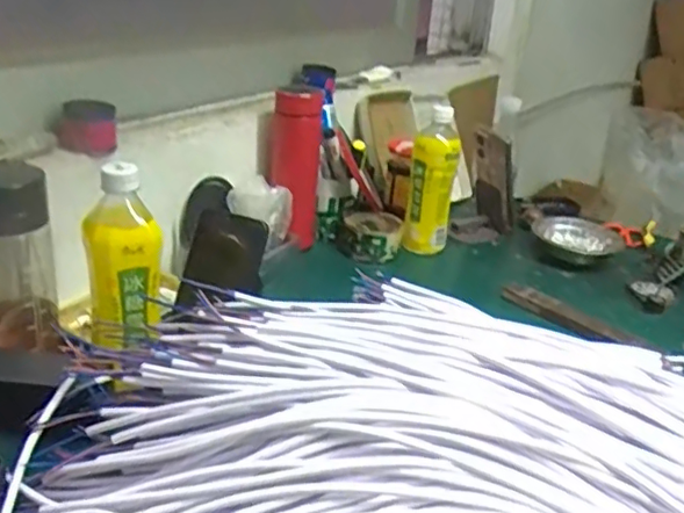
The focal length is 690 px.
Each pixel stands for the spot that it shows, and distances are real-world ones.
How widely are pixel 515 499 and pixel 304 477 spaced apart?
0.136m

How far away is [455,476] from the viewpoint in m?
0.448

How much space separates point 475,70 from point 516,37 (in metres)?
0.224

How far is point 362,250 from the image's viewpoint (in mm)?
960

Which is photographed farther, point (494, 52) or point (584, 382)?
point (494, 52)

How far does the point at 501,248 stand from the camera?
1074 mm

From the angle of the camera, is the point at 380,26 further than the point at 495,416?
Yes

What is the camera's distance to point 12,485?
505 mm

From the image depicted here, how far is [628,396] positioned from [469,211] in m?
0.701

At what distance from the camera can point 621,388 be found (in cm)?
51.4

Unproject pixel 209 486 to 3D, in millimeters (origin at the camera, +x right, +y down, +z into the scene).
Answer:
(-88, 154, 458)

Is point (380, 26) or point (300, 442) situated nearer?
point (300, 442)

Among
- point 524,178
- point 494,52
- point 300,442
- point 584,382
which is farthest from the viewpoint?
point 524,178

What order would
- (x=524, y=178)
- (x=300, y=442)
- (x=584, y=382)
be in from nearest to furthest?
(x=300, y=442) < (x=584, y=382) < (x=524, y=178)

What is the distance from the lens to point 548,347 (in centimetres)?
54.7

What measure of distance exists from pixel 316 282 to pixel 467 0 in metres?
0.881

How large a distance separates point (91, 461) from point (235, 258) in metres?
0.279

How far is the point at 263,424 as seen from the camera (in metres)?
0.474

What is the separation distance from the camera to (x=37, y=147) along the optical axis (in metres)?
0.717

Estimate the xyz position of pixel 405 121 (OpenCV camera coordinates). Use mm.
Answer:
(106, -224, 1137)

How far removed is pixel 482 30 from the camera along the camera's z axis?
1.616m

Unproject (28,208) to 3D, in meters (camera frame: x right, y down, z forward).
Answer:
(-0.275, -0.042, 0.601)

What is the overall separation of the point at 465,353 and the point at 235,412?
0.569 feet
